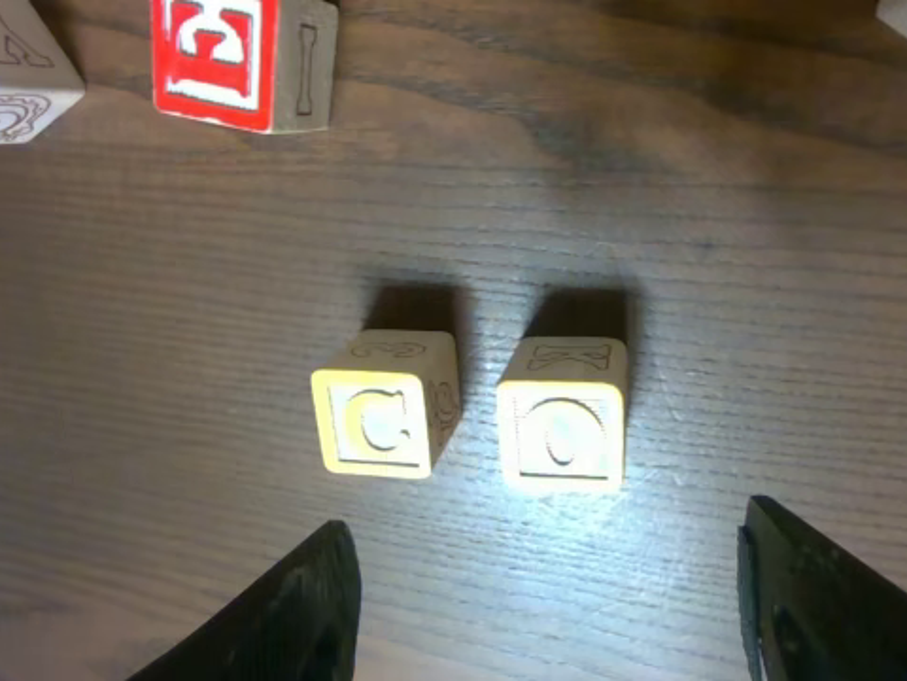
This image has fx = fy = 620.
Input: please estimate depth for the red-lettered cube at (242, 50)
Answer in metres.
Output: 0.130
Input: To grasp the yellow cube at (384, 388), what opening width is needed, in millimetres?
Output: 39
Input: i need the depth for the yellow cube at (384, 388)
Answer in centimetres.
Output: 15.2
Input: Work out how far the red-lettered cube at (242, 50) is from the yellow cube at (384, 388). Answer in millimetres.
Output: 81
